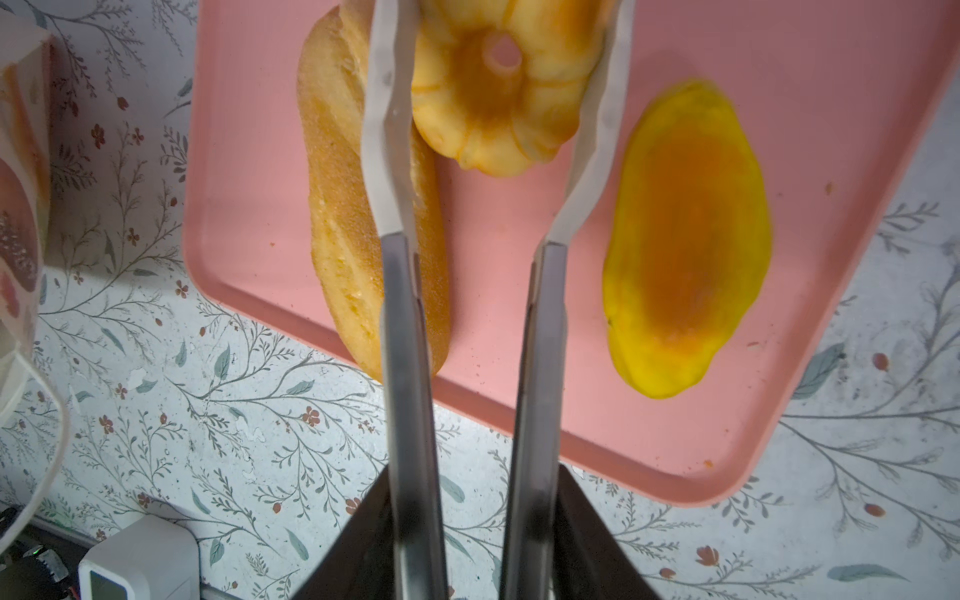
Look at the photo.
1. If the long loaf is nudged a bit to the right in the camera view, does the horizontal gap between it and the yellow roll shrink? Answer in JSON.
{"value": "yes"}
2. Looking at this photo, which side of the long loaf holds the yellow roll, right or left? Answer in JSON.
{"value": "right"}
